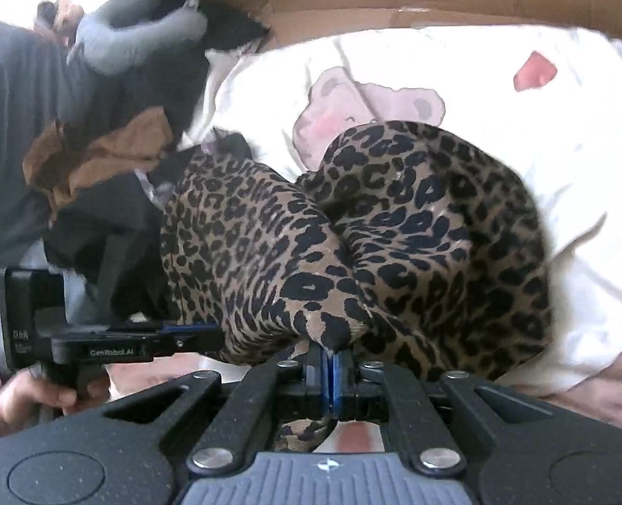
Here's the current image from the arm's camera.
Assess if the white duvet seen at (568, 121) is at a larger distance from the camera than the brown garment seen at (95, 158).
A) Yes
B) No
B
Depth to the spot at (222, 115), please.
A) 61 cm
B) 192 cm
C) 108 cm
A
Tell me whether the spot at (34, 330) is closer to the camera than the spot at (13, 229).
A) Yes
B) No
A
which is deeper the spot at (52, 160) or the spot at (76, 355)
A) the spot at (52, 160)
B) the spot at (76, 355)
A
